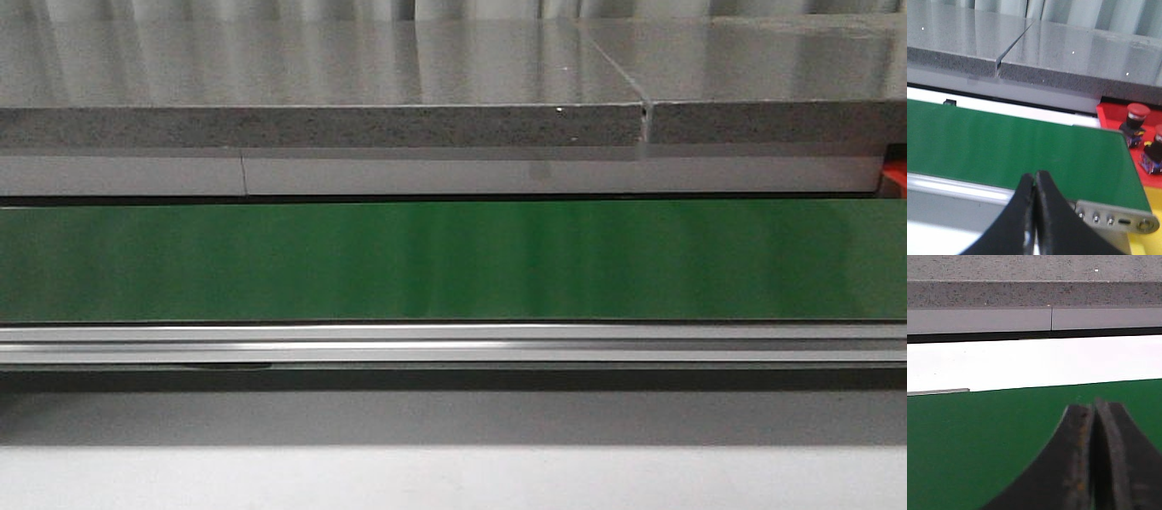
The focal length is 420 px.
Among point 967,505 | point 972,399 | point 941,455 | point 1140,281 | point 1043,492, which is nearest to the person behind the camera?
point 1043,492

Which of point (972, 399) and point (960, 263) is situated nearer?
point (972, 399)

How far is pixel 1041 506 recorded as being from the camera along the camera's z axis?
6.6 cm

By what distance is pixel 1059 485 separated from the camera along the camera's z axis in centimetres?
7.4

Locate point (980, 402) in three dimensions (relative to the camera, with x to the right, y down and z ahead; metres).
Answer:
(-0.050, 0.019, 0.417)

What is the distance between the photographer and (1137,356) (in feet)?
1.925

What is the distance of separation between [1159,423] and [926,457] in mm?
207

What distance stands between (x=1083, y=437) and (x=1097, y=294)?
503mm

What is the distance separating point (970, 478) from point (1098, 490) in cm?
25.5

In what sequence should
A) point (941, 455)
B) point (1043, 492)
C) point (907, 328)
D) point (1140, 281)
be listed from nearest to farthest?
point (1043, 492) < point (941, 455) < point (1140, 281) < point (907, 328)

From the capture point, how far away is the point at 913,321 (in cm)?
59.3

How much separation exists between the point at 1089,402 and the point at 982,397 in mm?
104

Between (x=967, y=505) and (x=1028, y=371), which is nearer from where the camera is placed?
(x=967, y=505)

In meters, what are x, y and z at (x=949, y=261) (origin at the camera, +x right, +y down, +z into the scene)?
(-0.117, -0.168, 0.590)

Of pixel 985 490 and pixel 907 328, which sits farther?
pixel 907 328

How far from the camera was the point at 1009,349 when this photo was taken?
59.8cm

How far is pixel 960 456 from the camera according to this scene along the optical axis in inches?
14.52

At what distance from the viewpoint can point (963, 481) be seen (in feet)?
1.148

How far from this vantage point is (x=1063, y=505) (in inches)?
2.62

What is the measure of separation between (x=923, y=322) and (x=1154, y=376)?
0.322 metres

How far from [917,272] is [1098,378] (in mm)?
274

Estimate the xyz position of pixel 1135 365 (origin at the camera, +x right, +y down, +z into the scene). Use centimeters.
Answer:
(13.9, -2.3, 57.2)

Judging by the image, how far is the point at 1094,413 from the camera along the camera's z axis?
106mm
